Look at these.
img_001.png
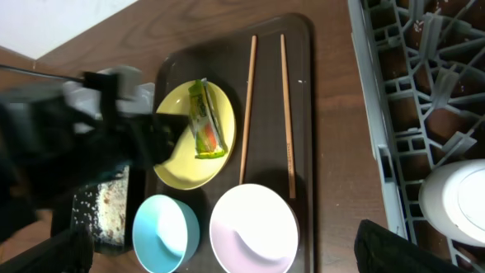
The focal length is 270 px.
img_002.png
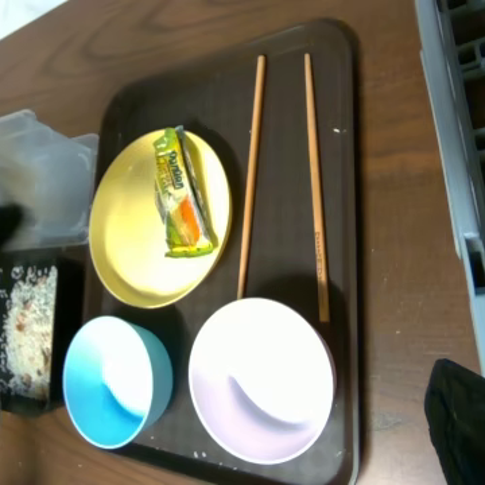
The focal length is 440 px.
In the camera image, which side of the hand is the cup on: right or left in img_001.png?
left
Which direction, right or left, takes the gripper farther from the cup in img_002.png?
right
